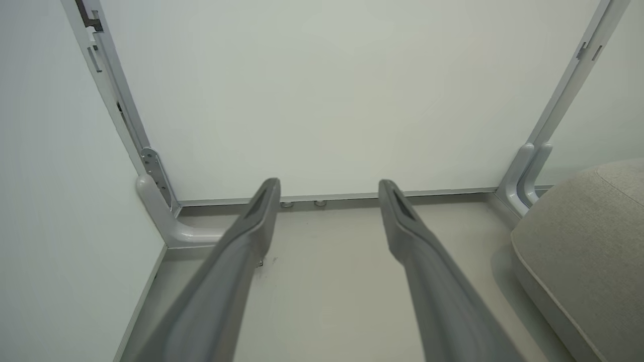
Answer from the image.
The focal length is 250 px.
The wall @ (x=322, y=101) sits 20.2 inches from the camera.
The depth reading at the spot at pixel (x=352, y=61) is 18.6 inches.
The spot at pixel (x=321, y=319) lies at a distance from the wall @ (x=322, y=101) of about 17.6 inches.
